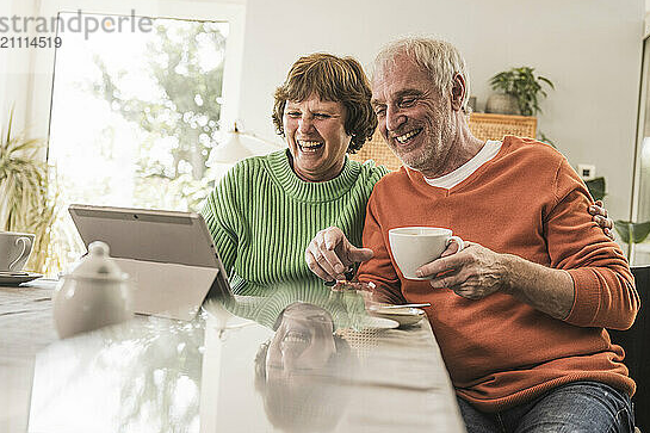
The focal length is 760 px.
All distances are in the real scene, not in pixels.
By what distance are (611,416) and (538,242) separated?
0.37m

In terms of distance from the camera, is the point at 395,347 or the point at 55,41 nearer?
the point at 395,347

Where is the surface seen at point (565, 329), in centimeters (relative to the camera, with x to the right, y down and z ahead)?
(42, 20, 131)

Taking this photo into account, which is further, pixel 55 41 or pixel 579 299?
pixel 55 41

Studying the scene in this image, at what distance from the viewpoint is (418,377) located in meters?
0.69

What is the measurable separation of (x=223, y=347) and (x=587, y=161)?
412cm

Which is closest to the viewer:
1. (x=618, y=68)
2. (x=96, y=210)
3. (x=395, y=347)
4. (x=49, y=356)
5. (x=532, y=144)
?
(x=49, y=356)

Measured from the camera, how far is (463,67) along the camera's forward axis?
5.51 ft

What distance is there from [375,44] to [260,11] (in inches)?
28.8

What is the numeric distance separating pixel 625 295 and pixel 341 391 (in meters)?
0.84

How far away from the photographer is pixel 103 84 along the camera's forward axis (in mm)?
4937

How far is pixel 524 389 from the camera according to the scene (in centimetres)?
125

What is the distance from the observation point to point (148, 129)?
491cm

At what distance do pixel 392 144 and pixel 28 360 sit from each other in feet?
3.58

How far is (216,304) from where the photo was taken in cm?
121

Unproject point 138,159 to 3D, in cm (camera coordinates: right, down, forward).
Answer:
(-119, -37, 492)

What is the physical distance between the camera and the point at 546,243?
1.43m

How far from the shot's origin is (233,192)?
1810 millimetres

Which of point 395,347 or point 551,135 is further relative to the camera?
point 551,135

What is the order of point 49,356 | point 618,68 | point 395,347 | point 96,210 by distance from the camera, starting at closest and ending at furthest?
point 49,356 → point 395,347 → point 96,210 → point 618,68

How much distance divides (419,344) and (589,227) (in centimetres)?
59

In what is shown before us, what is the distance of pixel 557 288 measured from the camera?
1232mm

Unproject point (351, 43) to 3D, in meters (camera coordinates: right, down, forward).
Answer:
(0.16, -1.05, 4.65)
